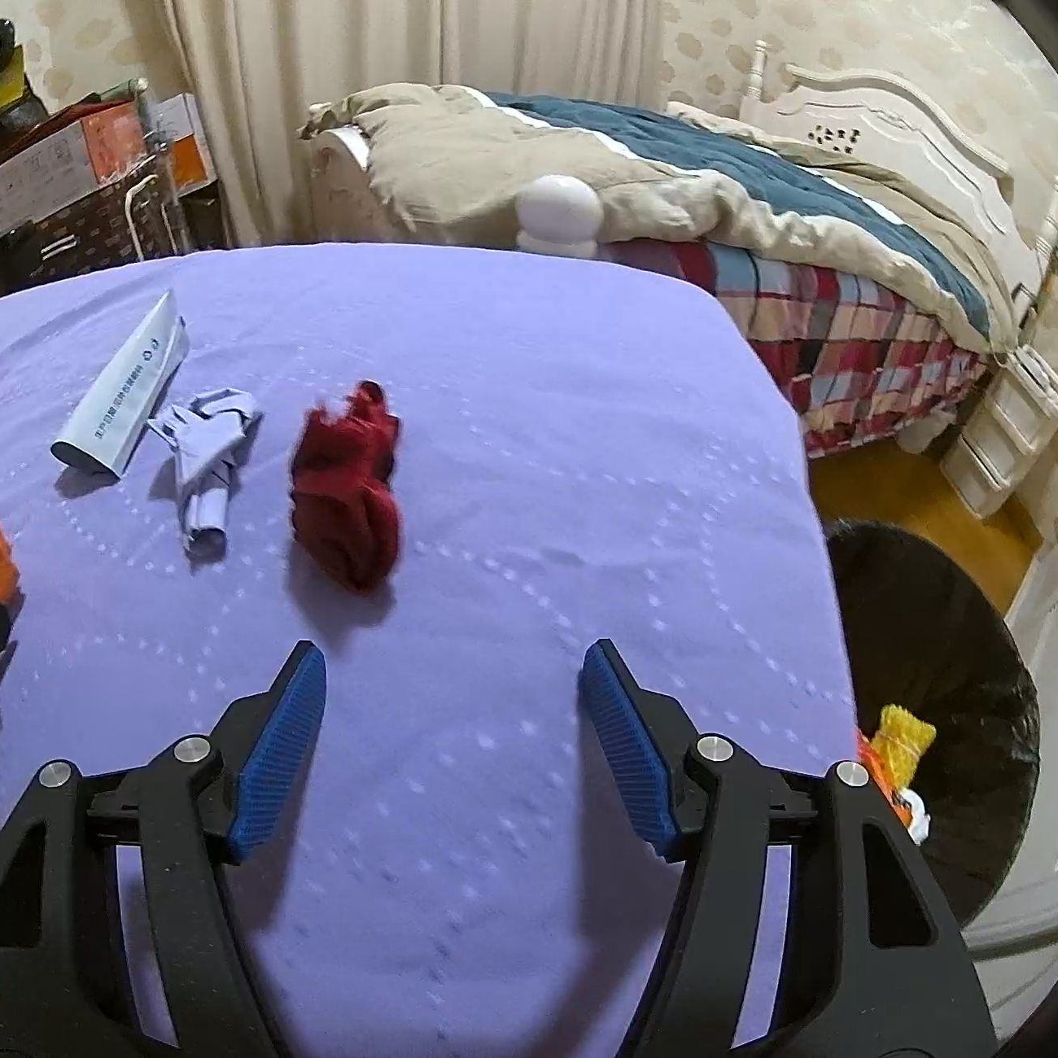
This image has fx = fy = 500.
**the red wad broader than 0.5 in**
yes

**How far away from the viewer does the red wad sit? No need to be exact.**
I'd say 5 in.

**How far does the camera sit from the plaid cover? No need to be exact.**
Looks like 19 in.

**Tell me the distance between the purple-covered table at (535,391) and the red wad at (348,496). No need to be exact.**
Around 4 in, point to point.

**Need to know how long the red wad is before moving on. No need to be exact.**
I'd put the red wad at 2 in.

